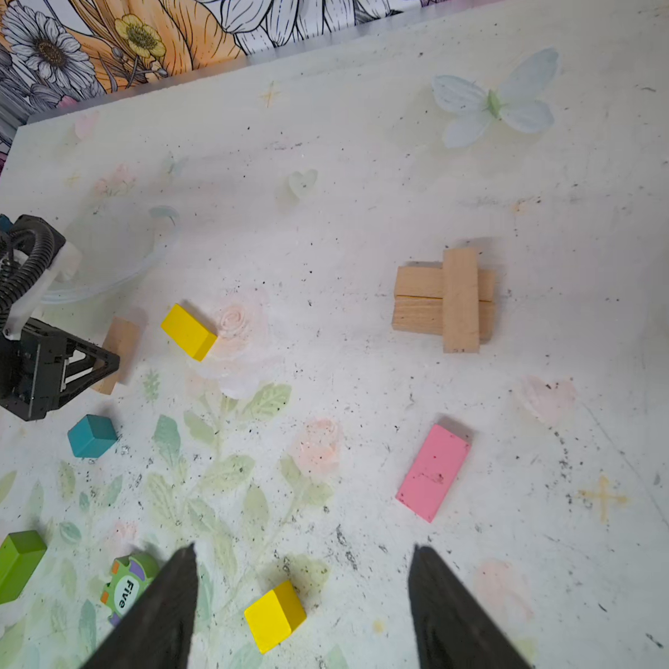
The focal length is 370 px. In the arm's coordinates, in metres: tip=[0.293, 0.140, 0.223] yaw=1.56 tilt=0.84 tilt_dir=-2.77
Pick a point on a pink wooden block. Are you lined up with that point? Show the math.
Pink wooden block: at (445, 451)
Spot straight below the gripper: (404, 506)
Gap right in the image ~ 0.031 m
Gap up in the image ~ 0.034 m
Image right, in the arm's axes = (cos(yaw), sin(yaw)) = (cos(1.56), sin(1.56)) = (0.011, 1.000)
Image up, in the arm's axes = (-sin(yaw), cos(yaw)) = (-1.000, 0.011)
Move = gap right * image right + gap up * image up = 0.031 * (0.011, 1.000) + 0.034 * (-1.000, 0.011) = (-0.034, 0.031) m
Goal = tip + move = (0.293, 0.140) + (-0.034, 0.031) = (0.259, 0.171) m
Distance to move = sqrt((-0.034)**2 + 0.031**2) = 0.046 m
Lined up (within 0.02 m)? 0.046 >= 0.02, so no
